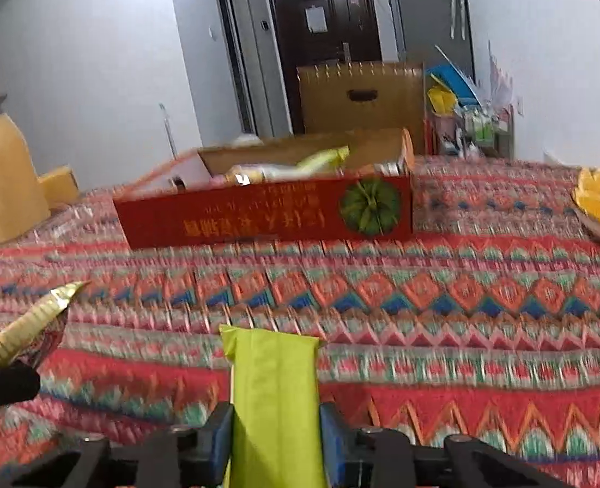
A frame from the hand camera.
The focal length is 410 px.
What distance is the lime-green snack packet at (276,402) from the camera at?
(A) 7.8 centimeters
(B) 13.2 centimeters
(B)
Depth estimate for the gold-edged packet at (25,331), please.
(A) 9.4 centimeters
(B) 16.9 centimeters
(B)
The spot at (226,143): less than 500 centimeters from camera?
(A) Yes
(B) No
(A)
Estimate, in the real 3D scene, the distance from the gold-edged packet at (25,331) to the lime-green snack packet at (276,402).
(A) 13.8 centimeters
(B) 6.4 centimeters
(A)
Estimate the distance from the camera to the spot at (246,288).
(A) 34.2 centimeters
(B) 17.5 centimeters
(A)
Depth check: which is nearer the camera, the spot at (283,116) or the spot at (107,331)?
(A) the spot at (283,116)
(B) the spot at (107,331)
(B)
